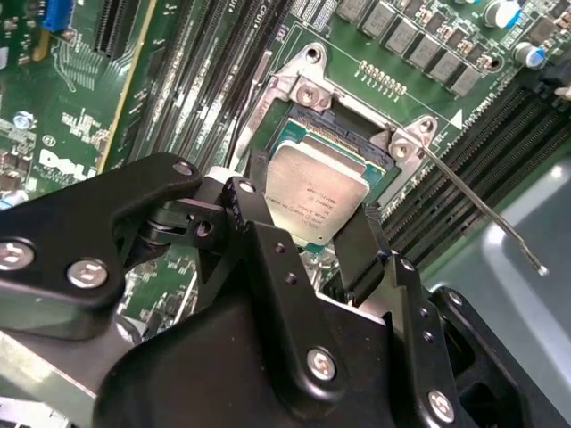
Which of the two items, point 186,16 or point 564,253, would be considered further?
point 564,253

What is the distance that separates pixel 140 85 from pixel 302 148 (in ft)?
0.202

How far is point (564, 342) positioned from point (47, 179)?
22.8 centimetres

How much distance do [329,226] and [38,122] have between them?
0.134 m

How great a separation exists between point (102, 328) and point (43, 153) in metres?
0.132

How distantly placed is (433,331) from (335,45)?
103 millimetres

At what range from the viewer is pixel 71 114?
148mm

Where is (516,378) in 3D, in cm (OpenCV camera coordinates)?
(5.9, 4.2, 8.9)

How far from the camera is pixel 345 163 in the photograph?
0.142 metres

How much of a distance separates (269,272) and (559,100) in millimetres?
127

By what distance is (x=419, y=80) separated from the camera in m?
0.137

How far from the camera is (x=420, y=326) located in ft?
0.291

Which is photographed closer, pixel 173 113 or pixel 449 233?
pixel 173 113

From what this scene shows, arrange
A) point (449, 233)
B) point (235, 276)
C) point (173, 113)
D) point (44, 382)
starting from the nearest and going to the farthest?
point (44, 382), point (235, 276), point (173, 113), point (449, 233)

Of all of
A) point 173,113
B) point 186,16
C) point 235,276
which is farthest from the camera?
point 173,113

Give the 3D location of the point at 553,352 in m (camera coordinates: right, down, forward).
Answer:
(0.100, 0.052, 0.130)

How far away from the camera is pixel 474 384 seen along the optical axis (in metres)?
0.091

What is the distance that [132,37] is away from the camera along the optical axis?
129 millimetres

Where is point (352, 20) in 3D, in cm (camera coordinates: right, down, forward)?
(2.4, -6.7, 12.3)

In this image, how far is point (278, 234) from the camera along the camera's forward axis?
9.1 centimetres

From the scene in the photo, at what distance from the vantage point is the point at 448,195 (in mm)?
164

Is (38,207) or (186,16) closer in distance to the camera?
(38,207)

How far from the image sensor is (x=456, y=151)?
0.153m
